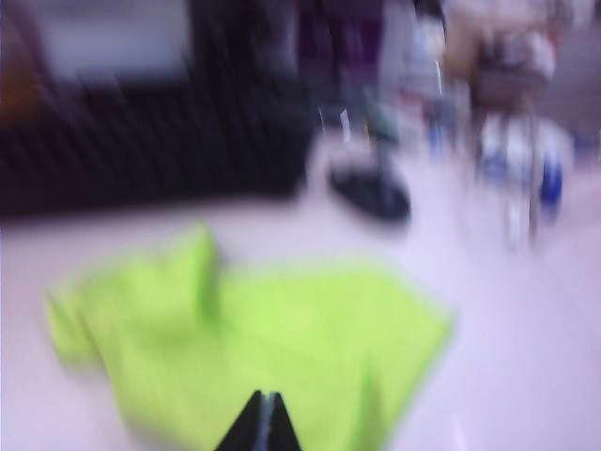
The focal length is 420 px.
- lateral gap to the lime-green rag at (189, 335): Left by 6.6 cm
- distance from camera to the lime-green rag at (189, 335): 26.5 cm
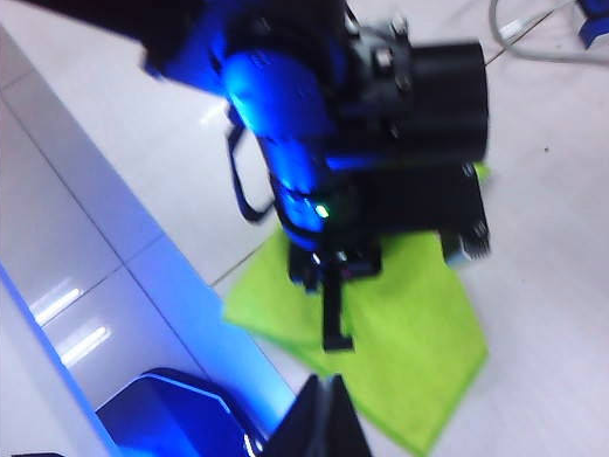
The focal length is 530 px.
- lateral gap to the lime-green rag at (417, 357): Right by 3.6 cm
- distance from camera to the lime-green rag at (417, 357): 37.6 cm
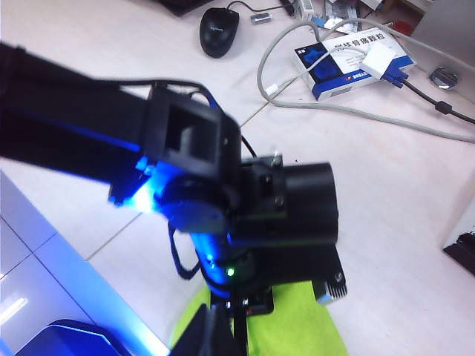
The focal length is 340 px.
- lateral gap to the lime-green rag at (299, 328): Right by 7.1 cm
- distance from camera to the lime-green rag at (299, 328): 39.0 cm
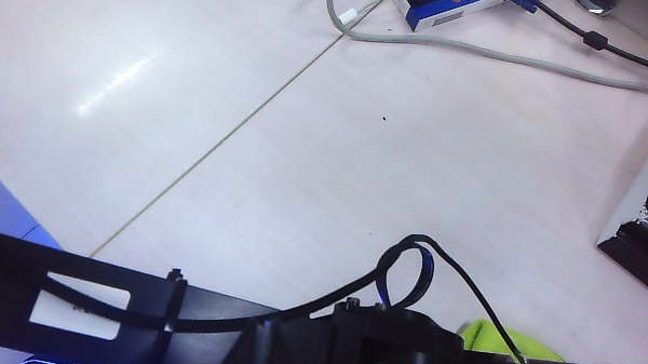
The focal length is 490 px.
- lateral gap to the lime-green rag at (481, 336): Right by 14.2 cm
- distance from camera to the lime-green rag at (481, 336): 39.2 cm
